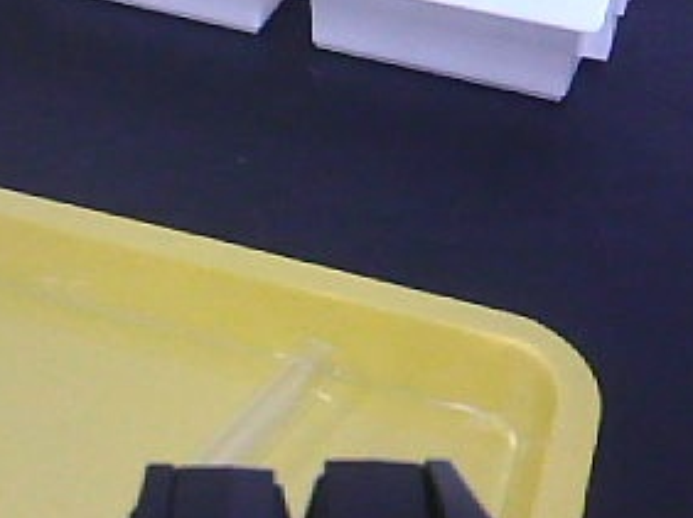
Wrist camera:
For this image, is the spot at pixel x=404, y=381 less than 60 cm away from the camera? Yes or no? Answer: yes
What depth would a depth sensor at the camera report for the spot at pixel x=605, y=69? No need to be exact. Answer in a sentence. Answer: In camera coordinates, the spot at pixel x=605, y=69 has a depth of 62 cm.
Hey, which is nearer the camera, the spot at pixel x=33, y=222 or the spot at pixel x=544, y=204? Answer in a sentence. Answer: When the spot at pixel x=33, y=222 and the spot at pixel x=544, y=204 are compared by distance to the camera, the closer is the spot at pixel x=33, y=222.
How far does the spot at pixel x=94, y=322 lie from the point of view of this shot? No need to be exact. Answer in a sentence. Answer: The camera is separated from the spot at pixel x=94, y=322 by 46 cm.
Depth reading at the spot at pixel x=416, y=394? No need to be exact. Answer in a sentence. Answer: Relative to the camera, the spot at pixel x=416, y=394 sits at a depth of 44 cm.
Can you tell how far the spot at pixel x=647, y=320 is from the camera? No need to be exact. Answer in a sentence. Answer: The scene depth at the spot at pixel x=647, y=320 is 48 cm.
